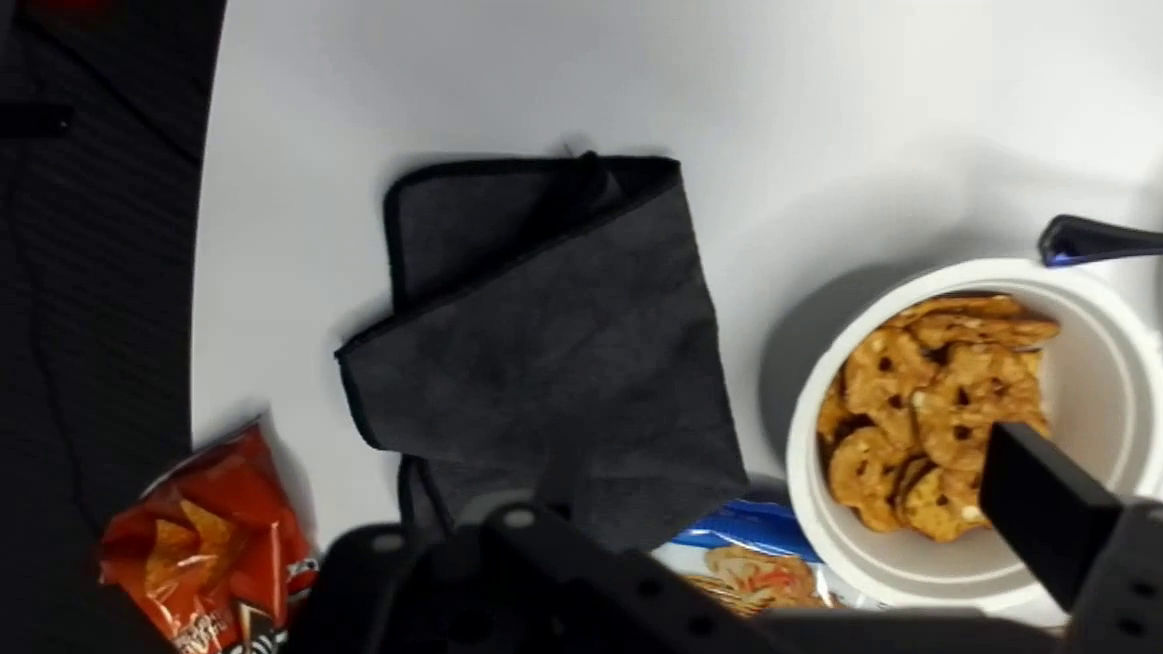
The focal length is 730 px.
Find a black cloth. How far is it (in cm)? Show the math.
Position in the image: (535, 371)
Edges: (347, 394), (715, 323)
Apparent size = sqrt((715 - 347)^2 + (394 - 323)^2) = 375 px
Real size ≈ 15.8 cm
Depth = focal length * real size / apparent size = 730 * 15.8 / 375 = 30.8 cm
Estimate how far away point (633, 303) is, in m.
0.30
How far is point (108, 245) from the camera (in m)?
1.10
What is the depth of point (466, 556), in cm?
11.3
